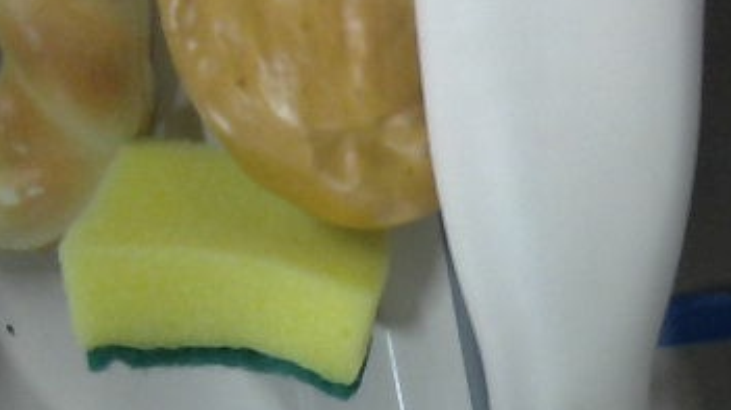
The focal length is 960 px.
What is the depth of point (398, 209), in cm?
16.8
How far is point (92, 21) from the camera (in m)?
0.200
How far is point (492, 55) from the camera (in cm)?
12.9
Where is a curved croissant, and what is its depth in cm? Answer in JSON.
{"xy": [1, 175], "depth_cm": 21.2}
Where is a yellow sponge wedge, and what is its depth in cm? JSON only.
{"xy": [190, 265], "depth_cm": 17.7}
